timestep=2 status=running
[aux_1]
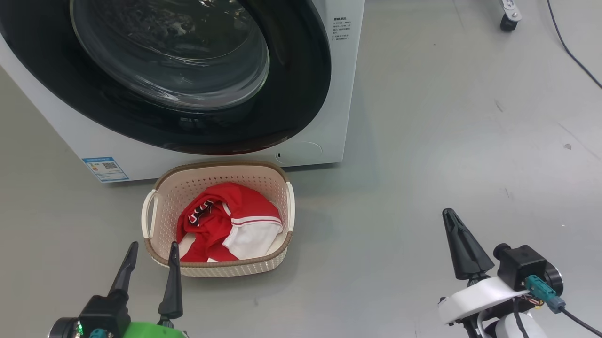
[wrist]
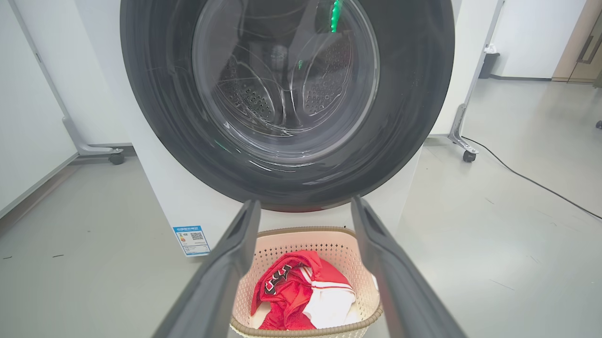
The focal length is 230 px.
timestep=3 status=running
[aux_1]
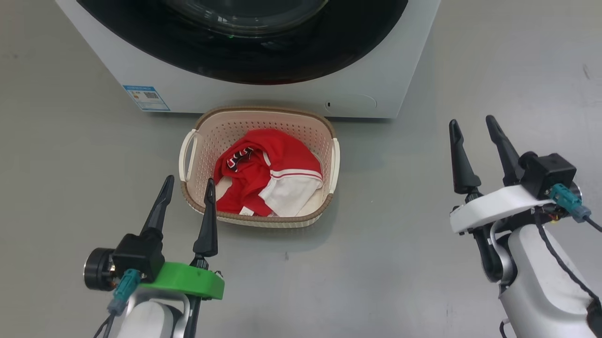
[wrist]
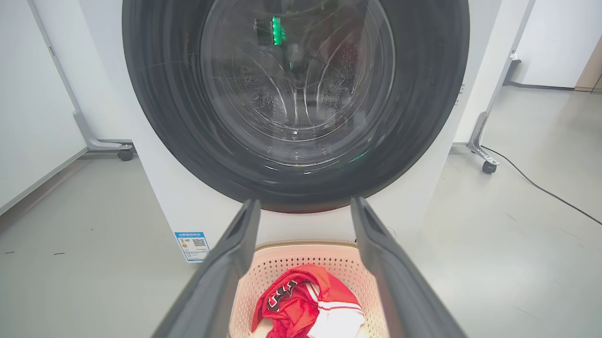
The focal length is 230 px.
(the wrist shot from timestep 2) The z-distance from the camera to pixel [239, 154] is 46.6 cm.
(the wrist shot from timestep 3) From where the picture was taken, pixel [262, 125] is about 43.9 cm away.
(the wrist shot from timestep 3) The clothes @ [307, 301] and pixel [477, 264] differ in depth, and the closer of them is the clothes @ [307, 301].
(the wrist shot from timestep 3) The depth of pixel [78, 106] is 97.4 cm.
